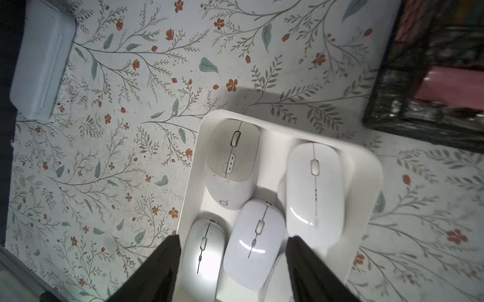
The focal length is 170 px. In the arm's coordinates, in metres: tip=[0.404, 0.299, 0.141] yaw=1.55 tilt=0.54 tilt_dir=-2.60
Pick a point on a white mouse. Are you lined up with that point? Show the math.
White mouse: pixel (315, 194)
Spot straight below the gripper: (268, 191)
Offset right in the picture ≈ 0.051 m
Offset up in the picture ≈ 0.008 m
Picture right, in the arm's axes = (cos(yaw), sin(yaw)) = (cos(1.55), sin(1.55)) = (0.021, 1.000)
Picture up, in the arm's axes = (-sin(yaw), cos(yaw)) = (-1.000, 0.021)
Move = offset right · picture right + offset up · picture up = 0.051 · (0.021, 1.000) + 0.008 · (-1.000, 0.021) = (-0.007, 0.051) m
New position = tip + move = (0.404, 0.299) + (-0.007, 0.051) = (0.397, 0.350) m
Length of the move = √((-0.007)² + 0.051²) = 0.051 m
Lined up (within 0.02 m)? 0.051 ≥ 0.02, so no
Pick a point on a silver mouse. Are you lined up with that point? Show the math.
Silver mouse: pixel (205, 240)
Spot straight below the gripper: (268, 191)
Offset right in the picture ≈ -0.083 m
Offset up in the picture ≈ -0.067 m
Picture right, in the arm's axes = (cos(yaw), sin(yaw)) = (cos(1.55), sin(1.55)) = (0.021, 1.000)
Picture up, in the arm's axes = (-sin(yaw), cos(yaw)) = (-1.000, 0.021)
Move = offset right · picture right + offset up · picture up = -0.083 · (0.021, 1.000) + (-0.067) · (-1.000, 0.021) = (0.065, -0.084) m
New position = tip + move = (0.404, 0.299) + (0.065, -0.084) = (0.469, 0.215) m
Length of the move = √(0.065² + (-0.084)²) = 0.106 m
Lined up (within 0.02 m)? 0.106 ≥ 0.02, so no
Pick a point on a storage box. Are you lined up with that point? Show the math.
Storage box: pixel (360, 186)
Spot straight below the gripper: (268, 191)
Offset right in the picture ≈ 0.092 m
Offset up in the picture ≈ 0.018 m
Picture right, in the arm's axes = (cos(yaw), sin(yaw)) = (cos(1.55), sin(1.55)) = (0.021, 1.000)
Picture up, in the arm's axes = (-sin(yaw), cos(yaw)) = (-1.000, 0.021)
Move = offset right · picture right + offset up · picture up = 0.092 · (0.021, 1.000) + 0.018 · (-1.000, 0.021) = (-0.016, 0.092) m
New position = tip + move = (0.404, 0.299) + (-0.016, 0.092) = (0.388, 0.391) m
Length of the move = √((-0.016)² + 0.092²) = 0.093 m
Lined up (within 0.02 m)? 0.093 ≥ 0.02, so no
